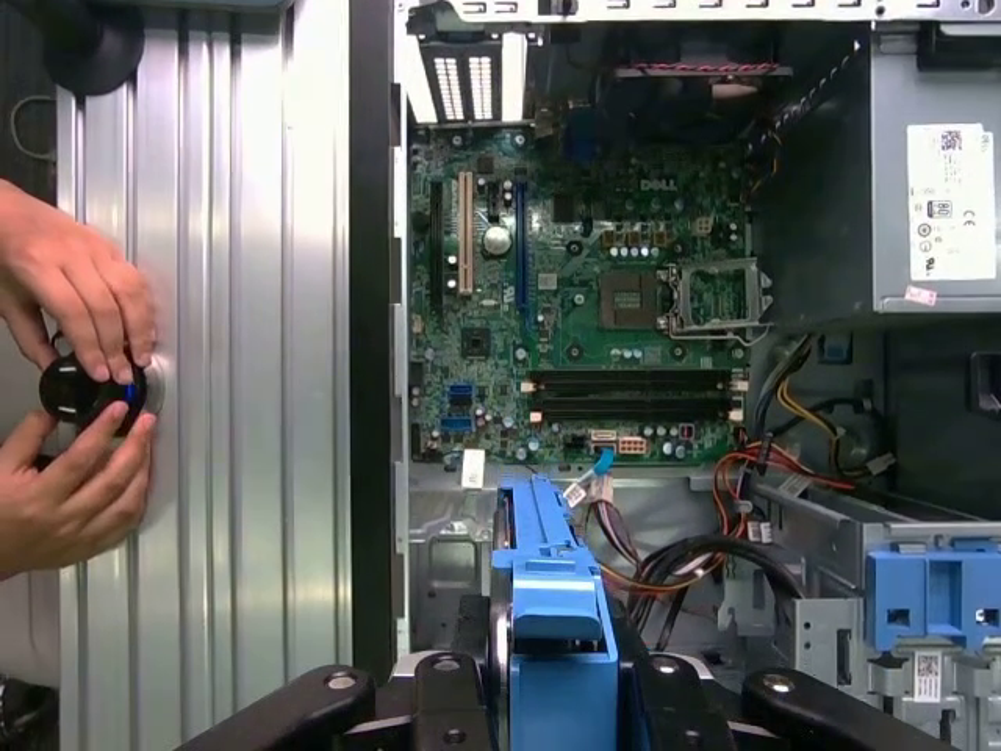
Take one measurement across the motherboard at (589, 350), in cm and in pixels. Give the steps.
True size: about 21.6 cm
Opposite edges: (589, 160), (589, 457)
Size in the image = 457 - 160 = 297 px
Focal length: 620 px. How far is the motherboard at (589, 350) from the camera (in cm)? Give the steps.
Depth = focal length * true size / size in the image = 620 * 21.6 / 297 = 45.1 cm
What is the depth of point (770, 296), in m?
0.418
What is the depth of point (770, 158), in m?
0.422
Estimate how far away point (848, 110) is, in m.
0.327
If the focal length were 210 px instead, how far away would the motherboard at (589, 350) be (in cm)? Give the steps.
Depth = focal length * true size / size in the image = 210 * 21.6 / 297 = 15.3 cm
